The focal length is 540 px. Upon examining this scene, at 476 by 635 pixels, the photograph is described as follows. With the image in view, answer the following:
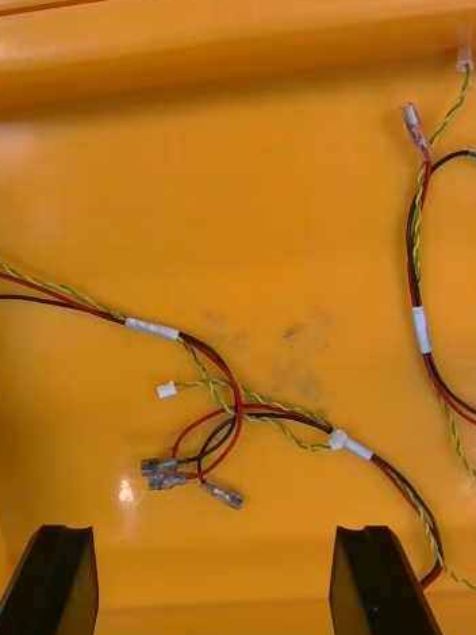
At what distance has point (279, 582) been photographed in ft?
0.949

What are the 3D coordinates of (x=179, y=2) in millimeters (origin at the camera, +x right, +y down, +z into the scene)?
(-16, -86, 139)

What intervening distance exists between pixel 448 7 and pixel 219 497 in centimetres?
22.2

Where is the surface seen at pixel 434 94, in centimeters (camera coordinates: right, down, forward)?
(7.7, -8.7, 20.5)

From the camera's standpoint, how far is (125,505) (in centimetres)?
27.4

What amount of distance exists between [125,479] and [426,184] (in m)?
0.196

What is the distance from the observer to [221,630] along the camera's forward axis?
0.285 meters

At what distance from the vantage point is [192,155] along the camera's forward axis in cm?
21.4

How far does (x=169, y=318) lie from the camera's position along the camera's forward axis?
0.782 feet

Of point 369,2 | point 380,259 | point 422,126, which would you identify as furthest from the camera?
point 380,259

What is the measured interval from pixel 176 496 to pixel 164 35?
0.211 m

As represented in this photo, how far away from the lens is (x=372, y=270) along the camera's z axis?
0.756 feet

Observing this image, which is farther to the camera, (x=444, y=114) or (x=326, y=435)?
(x=326, y=435)

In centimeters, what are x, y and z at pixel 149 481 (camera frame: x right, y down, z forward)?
(-4.0, 7.4, 24.7)

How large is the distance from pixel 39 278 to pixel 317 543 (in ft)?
0.622

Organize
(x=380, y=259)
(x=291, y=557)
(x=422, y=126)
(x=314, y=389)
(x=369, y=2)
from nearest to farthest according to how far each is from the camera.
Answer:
(x=369, y=2)
(x=422, y=126)
(x=380, y=259)
(x=314, y=389)
(x=291, y=557)

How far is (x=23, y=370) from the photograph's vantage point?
248mm

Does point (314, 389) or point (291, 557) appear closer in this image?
point (314, 389)

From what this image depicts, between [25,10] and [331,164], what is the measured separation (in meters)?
0.125

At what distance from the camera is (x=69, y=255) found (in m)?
0.228

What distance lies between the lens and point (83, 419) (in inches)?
10.09

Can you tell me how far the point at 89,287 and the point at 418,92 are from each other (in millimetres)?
158

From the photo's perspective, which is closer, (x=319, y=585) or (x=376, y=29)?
(x=376, y=29)
